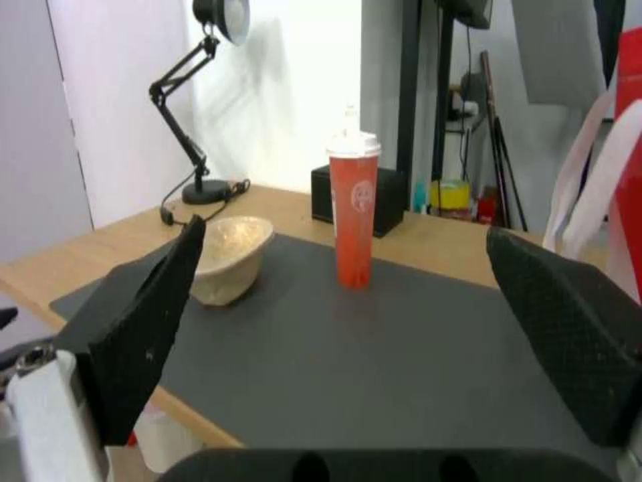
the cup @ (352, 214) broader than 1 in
yes
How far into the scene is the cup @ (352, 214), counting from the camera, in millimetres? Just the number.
512
